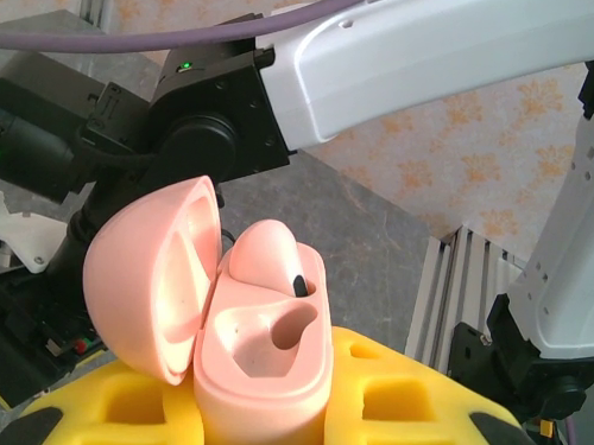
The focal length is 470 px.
Query: Assuming grippers parked at each side edge of the image and the closer one picks things up, will the left gripper pick up the salmon-pink charging case at [171, 305]?
(A) yes
(B) no
Result: A
Query: Going straight to the salmon-pink earbud at [264, 260] from the lid at [150, 267], does the wrist move toward the image's right or left side?
(A) right
(B) left
Result: A
Query: Moving the center of a region of interest from the salmon-pink earbud at [264, 260] over to the lid at [150, 267], is the horizontal move to the left or right?
(A) right
(B) left
Result: B
